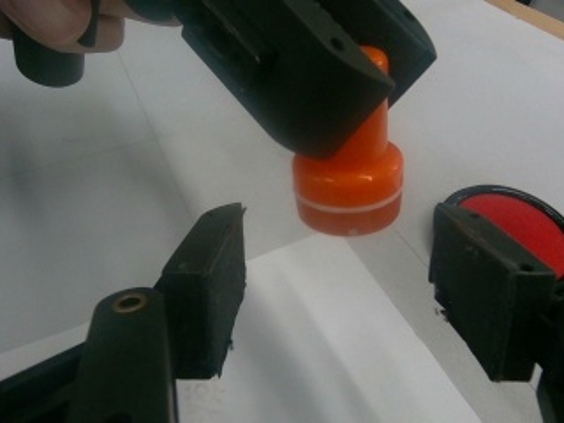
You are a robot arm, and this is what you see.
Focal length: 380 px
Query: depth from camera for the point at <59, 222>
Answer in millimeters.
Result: 196 millimeters
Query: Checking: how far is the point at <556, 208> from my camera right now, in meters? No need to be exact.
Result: 0.21 meters
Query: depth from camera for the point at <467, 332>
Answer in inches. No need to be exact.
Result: 3 inches
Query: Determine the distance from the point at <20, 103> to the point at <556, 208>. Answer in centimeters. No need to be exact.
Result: 34 centimeters
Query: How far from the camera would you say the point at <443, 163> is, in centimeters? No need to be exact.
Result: 23 centimeters
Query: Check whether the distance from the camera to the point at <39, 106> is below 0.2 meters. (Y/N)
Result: N
